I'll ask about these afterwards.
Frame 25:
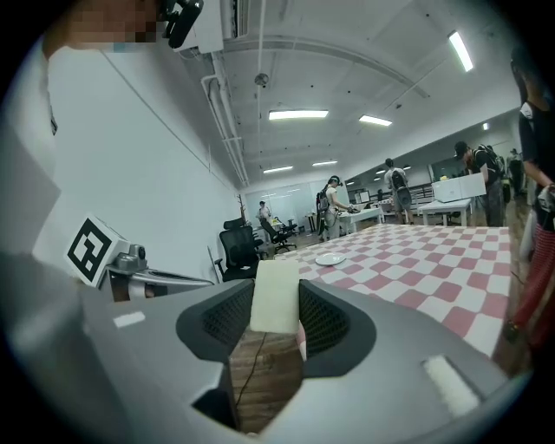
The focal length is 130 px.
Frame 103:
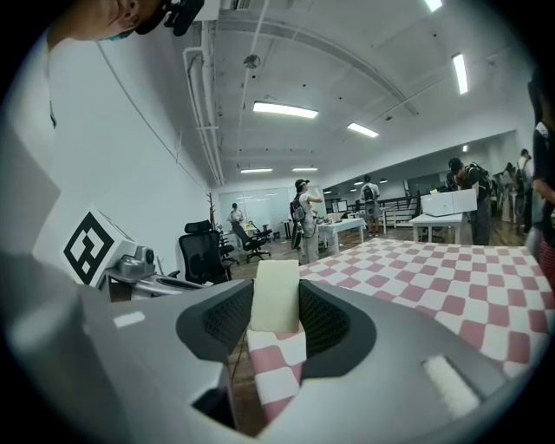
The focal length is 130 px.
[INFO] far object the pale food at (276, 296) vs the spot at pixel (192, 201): the spot at pixel (192, 201)
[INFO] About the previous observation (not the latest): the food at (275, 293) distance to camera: 10 centimeters
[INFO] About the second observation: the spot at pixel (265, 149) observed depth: 469 centimeters
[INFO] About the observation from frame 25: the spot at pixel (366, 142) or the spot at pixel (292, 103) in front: the spot at pixel (292, 103)
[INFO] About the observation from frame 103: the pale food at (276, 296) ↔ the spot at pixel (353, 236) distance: 438 centimeters
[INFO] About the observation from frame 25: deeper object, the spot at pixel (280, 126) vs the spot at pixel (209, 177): the spot at pixel (280, 126)
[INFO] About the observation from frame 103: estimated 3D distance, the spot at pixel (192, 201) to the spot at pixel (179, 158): 96 centimeters
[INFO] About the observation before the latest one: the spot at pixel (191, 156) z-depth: 156 centimeters
